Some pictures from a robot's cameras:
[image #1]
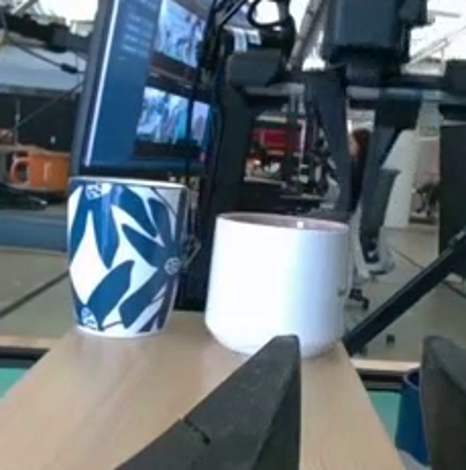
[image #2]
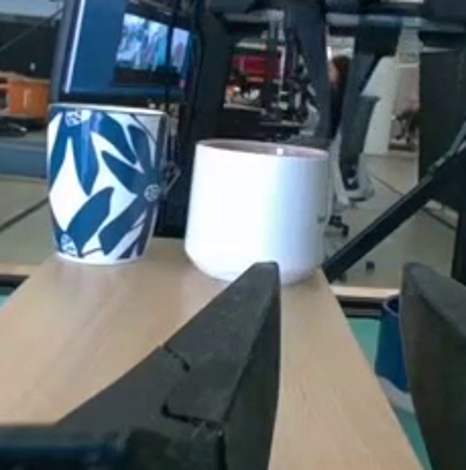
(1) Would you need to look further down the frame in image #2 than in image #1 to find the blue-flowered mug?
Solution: no
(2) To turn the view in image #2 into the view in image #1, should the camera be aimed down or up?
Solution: up
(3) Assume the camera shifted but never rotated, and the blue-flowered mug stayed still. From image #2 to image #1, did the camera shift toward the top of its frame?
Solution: yes
